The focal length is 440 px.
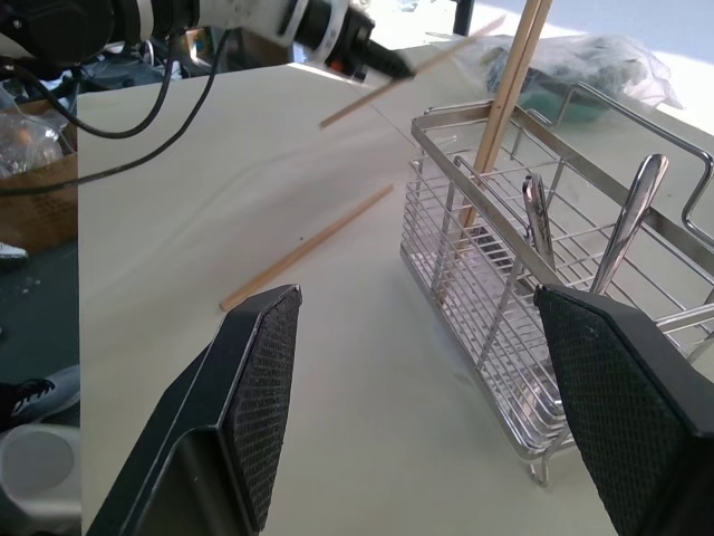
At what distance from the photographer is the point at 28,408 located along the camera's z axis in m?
0.928

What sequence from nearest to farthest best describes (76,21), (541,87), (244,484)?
(244,484), (76,21), (541,87)

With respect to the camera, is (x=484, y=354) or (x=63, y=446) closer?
(x=484, y=354)

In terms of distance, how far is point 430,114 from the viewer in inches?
11.71

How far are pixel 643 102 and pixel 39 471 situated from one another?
3.012ft

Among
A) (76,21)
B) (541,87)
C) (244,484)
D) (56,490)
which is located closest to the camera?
(244,484)

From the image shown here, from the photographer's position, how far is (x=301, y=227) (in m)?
0.443

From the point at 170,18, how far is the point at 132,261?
20.9 cm

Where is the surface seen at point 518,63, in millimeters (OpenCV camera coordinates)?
(109, -135, 284)

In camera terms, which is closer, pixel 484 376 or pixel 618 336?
pixel 618 336

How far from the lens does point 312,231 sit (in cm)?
43.7

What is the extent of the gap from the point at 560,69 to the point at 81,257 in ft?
2.055

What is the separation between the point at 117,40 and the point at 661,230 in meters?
0.366

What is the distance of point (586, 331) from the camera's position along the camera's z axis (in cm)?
7.9

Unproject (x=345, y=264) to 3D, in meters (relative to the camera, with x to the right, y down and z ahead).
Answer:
(-0.005, -0.005, 0.405)

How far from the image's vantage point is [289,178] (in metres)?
0.504

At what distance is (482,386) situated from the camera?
1.016 ft

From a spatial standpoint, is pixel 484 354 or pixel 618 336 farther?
pixel 484 354

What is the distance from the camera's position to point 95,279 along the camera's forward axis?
1.274ft

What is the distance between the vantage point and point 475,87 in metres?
0.698

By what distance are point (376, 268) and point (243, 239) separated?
0.134m

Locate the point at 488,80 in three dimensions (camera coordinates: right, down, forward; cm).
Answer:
(18.4, -25.2, 58.3)

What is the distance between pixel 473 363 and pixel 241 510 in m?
0.277
